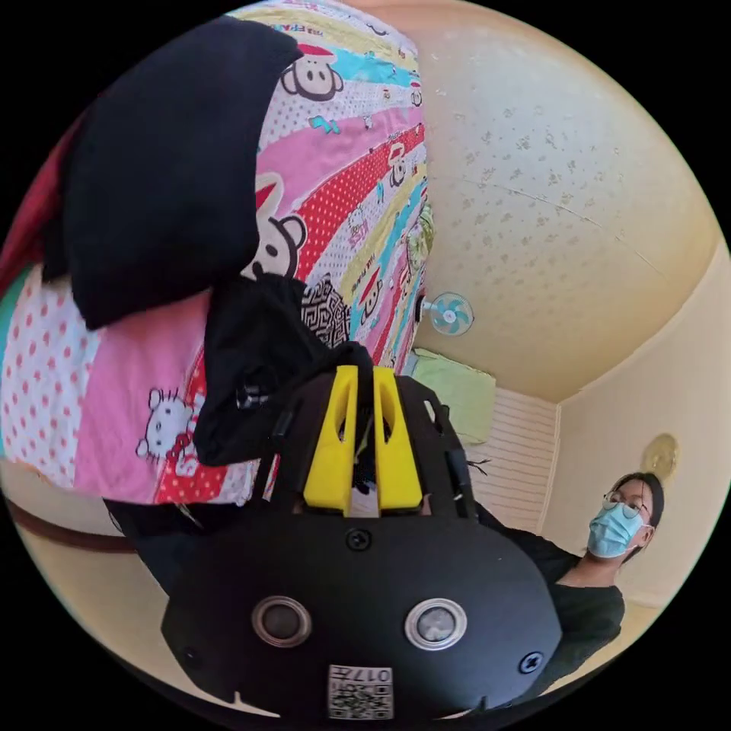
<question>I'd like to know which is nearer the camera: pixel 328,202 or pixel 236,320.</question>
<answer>Pixel 236,320</answer>
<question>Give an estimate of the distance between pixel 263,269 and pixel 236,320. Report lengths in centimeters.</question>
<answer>10.4 centimetres</answer>
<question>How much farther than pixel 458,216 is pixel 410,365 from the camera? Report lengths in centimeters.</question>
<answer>160.3 centimetres</answer>
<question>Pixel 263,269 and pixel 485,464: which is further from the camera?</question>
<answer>Pixel 485,464</answer>
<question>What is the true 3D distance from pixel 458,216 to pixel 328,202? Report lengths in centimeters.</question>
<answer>130.6 centimetres</answer>
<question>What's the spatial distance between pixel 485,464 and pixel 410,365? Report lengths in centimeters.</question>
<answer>171.5 centimetres</answer>
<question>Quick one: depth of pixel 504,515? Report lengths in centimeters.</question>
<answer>219.0 centimetres</answer>
